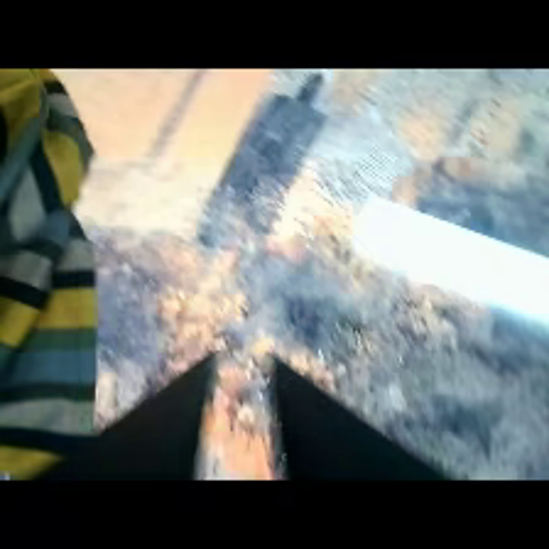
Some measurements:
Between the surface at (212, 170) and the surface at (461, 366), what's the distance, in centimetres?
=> Roughly 22 cm.
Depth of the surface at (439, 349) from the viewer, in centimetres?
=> About 37 cm from the camera.
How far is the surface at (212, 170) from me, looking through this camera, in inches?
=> I'd estimate 16 in.
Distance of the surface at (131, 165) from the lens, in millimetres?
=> 429 mm or so.
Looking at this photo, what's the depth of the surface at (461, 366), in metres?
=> It's 0.36 m away.
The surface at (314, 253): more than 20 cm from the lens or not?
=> yes
